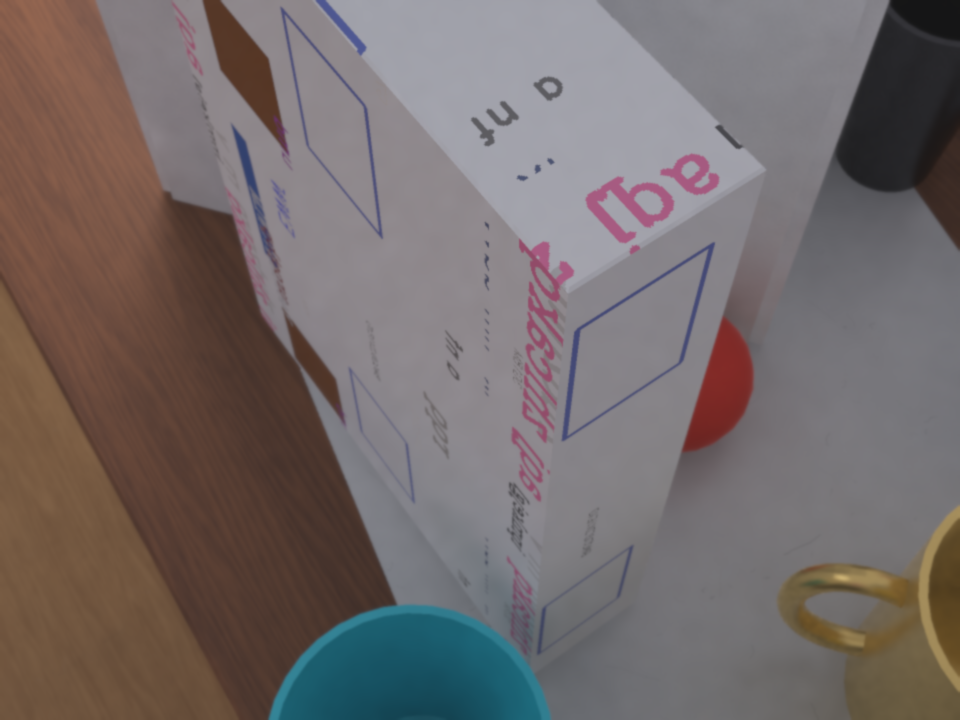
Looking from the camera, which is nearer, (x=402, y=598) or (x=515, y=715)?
(x=515, y=715)

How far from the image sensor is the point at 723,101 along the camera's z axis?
0.46m

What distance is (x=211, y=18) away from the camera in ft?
1.29

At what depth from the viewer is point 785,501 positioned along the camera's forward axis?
0.55 m

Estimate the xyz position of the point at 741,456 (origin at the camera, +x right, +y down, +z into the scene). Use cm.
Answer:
(11.0, 4.1, 56.3)

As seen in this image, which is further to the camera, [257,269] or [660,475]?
[257,269]

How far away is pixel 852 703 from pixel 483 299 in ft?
0.91

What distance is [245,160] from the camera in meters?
0.46

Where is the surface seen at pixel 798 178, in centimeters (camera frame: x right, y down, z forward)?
(11.4, -6.5, 48.0)

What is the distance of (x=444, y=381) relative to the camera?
38.8cm

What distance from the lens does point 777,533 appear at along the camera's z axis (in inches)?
21.53

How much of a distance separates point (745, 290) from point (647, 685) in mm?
164

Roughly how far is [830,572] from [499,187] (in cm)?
23.1

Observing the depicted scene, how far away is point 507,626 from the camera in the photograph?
50.0 cm

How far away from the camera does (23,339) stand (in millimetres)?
1461

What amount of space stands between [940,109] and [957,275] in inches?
3.21

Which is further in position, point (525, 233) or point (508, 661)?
point (508, 661)

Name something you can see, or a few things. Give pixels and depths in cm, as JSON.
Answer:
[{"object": "mug", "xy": [894, 632], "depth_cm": 45.3}]
